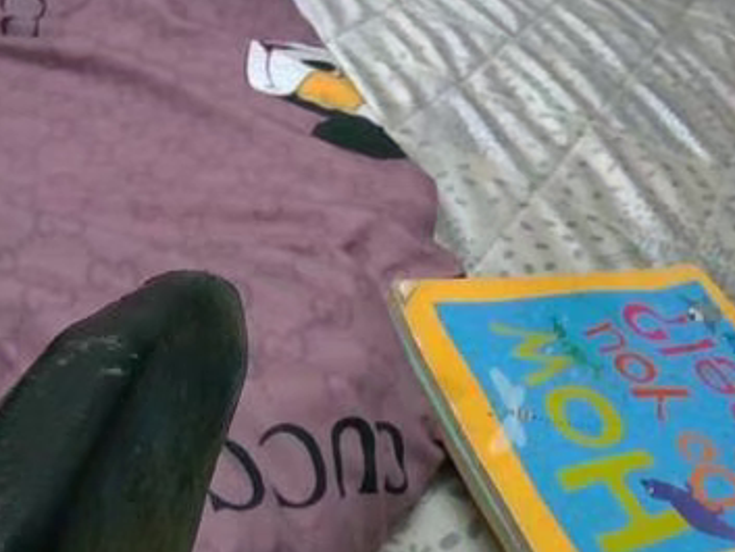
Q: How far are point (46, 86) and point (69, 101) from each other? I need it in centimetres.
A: The distance is about 2.0 cm.
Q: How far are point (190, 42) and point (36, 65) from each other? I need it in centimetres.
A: The distance is about 8.4 cm.
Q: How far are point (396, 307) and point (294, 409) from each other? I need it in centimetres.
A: The distance is about 9.8 cm.
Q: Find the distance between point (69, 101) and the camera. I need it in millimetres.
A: The camera is 442 mm from point (69, 101).
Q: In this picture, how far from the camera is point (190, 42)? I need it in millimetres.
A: Point (190, 42) sits about 502 mm away.
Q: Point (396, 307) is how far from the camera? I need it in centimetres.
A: 33.8 cm from the camera.
